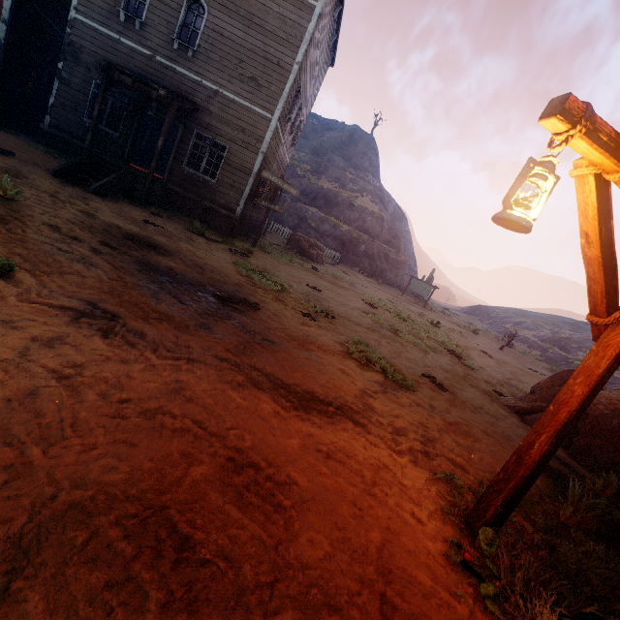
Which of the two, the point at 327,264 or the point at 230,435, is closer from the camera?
the point at 230,435

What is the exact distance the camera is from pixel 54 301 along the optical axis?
3.24 m

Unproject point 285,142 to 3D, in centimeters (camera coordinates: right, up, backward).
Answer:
(-126, 853, -1582)

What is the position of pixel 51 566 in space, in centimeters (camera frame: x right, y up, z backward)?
(-115, -114, -138)

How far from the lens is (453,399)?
6457 millimetres

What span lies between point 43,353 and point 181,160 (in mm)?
12063

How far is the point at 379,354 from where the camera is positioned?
23.6 feet

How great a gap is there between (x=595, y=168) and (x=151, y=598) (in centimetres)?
342

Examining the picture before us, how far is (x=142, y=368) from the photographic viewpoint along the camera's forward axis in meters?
2.91

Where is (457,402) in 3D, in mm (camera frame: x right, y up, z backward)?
(3031, -1898, -6359)

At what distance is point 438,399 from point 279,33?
1352cm

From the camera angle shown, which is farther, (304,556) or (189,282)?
(189,282)

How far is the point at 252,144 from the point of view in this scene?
1226 centimetres

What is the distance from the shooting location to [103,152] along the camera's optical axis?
12203mm

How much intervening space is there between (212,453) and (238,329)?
102 inches

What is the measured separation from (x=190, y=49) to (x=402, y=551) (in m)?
15.4

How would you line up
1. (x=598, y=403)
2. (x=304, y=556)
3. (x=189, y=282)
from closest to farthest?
(x=304, y=556) → (x=189, y=282) → (x=598, y=403)

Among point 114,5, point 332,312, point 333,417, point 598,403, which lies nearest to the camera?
point 333,417

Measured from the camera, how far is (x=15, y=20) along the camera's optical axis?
11.3 meters

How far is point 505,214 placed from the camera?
1.88 metres

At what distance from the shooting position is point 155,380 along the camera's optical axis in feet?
9.33

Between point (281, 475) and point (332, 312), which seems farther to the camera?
point (332, 312)

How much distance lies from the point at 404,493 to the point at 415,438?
1.24 metres
